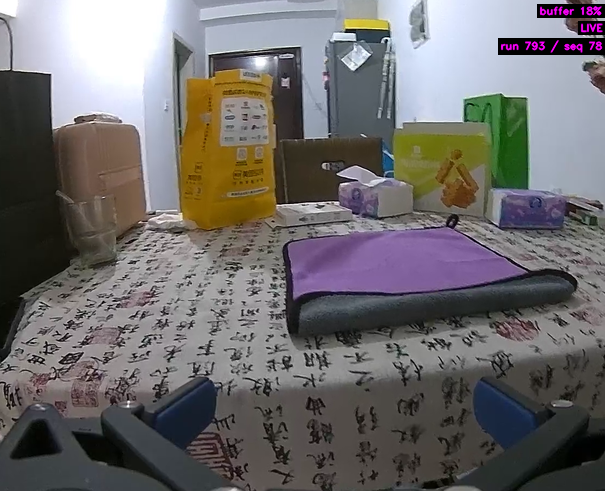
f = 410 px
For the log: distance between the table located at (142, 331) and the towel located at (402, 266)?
roughly 305 millimetres
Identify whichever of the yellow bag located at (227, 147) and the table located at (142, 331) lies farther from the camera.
the yellow bag
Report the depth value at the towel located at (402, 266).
roughly 480 millimetres
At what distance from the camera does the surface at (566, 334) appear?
roughly 291 millimetres
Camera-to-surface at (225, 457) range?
roughly 271 millimetres
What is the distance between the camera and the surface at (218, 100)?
roughly 741 millimetres
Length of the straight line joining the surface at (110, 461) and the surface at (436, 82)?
roughly 2609 millimetres
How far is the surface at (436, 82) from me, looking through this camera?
roughly 2293 millimetres
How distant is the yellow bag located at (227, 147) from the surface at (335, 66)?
roughly 2907 millimetres
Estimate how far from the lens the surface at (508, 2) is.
roughly 1281 millimetres
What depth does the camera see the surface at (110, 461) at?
roughly 79 millimetres
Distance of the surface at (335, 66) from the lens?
roughly 3292 millimetres
